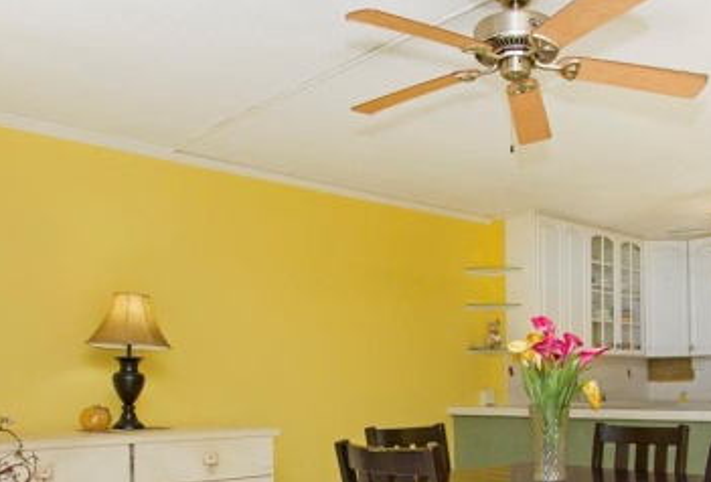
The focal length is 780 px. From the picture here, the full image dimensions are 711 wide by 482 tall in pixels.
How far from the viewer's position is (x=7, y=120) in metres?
4.01

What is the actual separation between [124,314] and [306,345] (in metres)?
1.30

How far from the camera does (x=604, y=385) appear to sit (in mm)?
6323

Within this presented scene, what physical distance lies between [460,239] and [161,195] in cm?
231

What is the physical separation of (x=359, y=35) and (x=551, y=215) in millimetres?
3160

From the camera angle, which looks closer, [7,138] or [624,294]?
[7,138]

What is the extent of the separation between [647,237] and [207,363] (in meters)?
4.04

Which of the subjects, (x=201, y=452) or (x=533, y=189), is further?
(x=533, y=189)

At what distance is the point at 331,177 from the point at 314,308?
0.81 meters

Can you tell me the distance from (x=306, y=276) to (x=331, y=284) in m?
0.19

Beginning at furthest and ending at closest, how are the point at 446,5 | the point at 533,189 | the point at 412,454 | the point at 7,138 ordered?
the point at 533,189, the point at 7,138, the point at 446,5, the point at 412,454

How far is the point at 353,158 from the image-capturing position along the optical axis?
4564mm

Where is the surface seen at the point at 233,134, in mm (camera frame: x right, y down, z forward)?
(-597, -509, 4220)

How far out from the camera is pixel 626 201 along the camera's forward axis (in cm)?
542

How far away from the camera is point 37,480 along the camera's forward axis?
325 centimetres

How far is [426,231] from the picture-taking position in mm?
5629

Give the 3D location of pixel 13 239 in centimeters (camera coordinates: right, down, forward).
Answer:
(-160, 3, 395)

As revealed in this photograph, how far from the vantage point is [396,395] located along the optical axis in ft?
17.2

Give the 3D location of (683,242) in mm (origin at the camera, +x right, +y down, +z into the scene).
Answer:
(2816, 14, 6549)

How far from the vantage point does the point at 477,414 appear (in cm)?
537

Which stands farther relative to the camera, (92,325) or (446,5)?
(92,325)

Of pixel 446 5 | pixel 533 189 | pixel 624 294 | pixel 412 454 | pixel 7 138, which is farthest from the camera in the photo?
pixel 624 294

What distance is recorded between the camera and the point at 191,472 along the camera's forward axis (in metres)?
3.70
